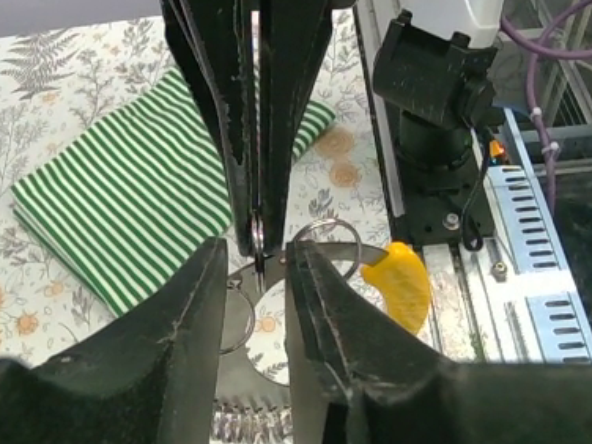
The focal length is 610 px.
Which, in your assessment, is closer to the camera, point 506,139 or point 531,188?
point 531,188

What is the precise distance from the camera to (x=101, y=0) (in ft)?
2.52

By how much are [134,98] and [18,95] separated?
0.481 feet

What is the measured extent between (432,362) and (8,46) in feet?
2.62

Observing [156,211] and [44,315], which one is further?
[156,211]

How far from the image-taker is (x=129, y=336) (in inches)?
3.35

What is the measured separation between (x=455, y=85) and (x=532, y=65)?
20.8cm

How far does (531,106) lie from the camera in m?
0.58

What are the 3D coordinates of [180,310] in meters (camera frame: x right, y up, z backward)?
(-0.018, -0.014, -0.095)

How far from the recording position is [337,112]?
2.033 feet

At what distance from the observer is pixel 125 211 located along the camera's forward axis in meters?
0.56

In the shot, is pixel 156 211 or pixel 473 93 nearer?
pixel 473 93

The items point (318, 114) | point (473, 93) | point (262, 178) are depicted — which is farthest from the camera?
point (318, 114)

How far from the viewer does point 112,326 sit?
0.09 m

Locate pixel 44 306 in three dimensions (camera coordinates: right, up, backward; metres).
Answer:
(-0.219, -0.073, -0.529)

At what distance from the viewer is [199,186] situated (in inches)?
22.51

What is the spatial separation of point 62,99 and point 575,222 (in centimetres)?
53.8

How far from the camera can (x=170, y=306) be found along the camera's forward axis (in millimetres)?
97

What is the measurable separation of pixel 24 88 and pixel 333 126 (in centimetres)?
36.8

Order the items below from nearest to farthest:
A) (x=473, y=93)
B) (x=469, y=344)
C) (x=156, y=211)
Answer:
1. (x=473, y=93)
2. (x=469, y=344)
3. (x=156, y=211)

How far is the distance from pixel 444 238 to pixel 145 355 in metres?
0.46

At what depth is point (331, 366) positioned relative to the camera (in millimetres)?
75

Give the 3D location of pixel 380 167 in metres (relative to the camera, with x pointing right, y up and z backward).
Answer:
(0.079, 0.052, -0.580)
